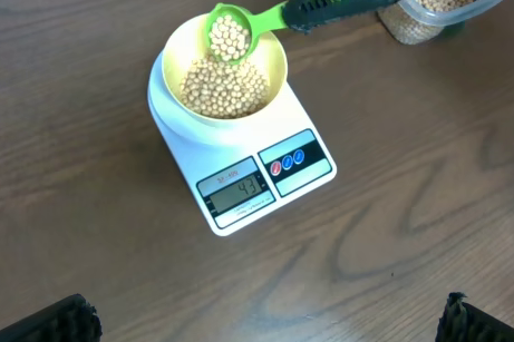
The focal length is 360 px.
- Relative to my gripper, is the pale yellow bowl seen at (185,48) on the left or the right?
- left
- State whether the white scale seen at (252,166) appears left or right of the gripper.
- left
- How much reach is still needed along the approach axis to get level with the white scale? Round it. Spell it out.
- twenty-nine centimetres
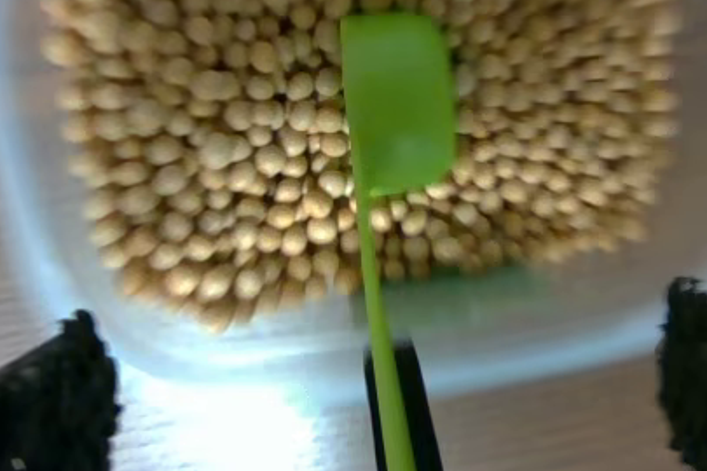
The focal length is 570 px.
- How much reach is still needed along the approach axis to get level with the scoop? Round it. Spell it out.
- five centimetres
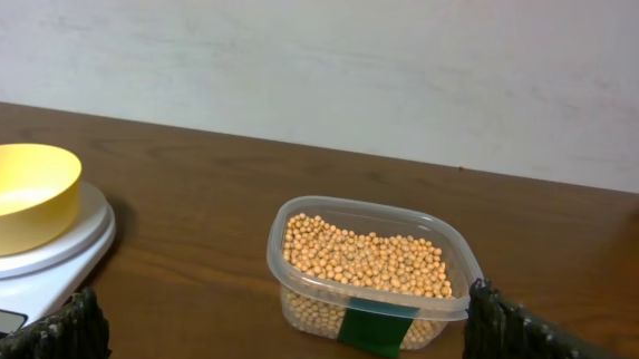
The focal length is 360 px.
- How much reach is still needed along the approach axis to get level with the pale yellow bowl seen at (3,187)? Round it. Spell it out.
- twenty-three centimetres
